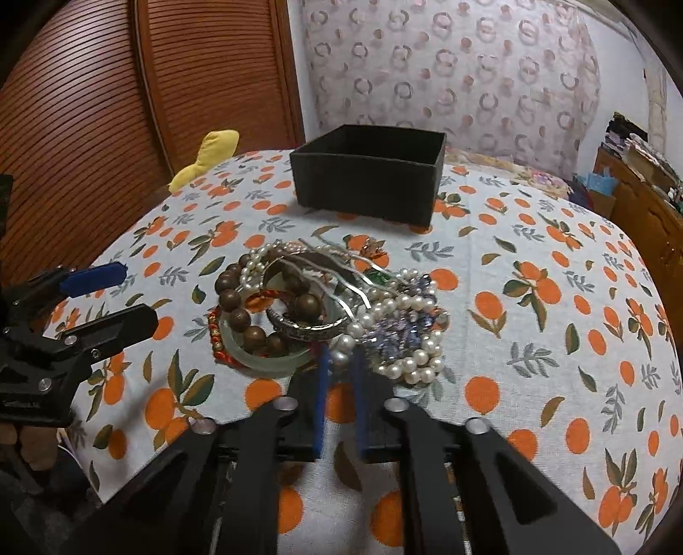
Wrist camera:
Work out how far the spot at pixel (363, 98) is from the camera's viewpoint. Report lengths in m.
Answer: That's 1.706 m.
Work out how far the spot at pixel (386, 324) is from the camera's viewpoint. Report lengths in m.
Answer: That's 0.121 m.
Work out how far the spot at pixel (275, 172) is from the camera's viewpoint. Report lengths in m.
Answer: That's 0.332 m.
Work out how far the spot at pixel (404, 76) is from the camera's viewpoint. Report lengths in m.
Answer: That's 1.444 m.
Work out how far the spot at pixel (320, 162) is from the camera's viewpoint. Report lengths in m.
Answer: That's 0.205 m.
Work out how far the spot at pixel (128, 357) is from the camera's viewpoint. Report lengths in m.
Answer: That's 0.143 m.
